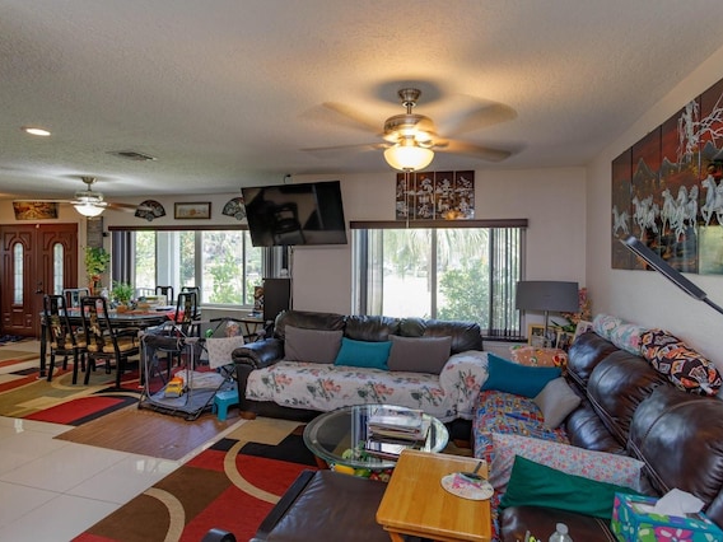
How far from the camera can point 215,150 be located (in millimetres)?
3881

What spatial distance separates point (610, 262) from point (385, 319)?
2.14 meters

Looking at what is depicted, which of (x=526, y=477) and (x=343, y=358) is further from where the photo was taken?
(x=343, y=358)

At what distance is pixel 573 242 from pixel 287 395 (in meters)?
3.21

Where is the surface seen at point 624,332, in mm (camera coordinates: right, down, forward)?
(1620, 380, 2530)

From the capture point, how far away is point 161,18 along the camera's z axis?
1764mm

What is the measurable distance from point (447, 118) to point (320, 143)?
1.14 metres

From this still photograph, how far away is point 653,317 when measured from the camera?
8.38ft

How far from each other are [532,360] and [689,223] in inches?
65.0

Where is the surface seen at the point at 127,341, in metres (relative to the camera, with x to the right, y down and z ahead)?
(-2.84, 0.86, 5.26)

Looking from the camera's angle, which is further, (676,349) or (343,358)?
(343,358)

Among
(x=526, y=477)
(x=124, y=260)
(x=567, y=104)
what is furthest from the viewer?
(x=124, y=260)

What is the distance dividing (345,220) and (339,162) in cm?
84

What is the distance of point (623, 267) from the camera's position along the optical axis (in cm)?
307

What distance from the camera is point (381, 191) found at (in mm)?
4780

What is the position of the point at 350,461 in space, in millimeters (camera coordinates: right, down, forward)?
(-56, 1036, 2297)

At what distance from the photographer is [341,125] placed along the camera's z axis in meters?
3.08

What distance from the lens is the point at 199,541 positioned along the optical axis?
2169 mm

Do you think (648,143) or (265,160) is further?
(265,160)

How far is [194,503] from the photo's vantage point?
2.53 meters

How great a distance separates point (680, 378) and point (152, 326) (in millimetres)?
5218

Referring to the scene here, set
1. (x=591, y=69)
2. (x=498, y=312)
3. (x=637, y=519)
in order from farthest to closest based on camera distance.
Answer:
(x=498, y=312) > (x=591, y=69) > (x=637, y=519)

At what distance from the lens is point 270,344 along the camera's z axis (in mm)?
4231
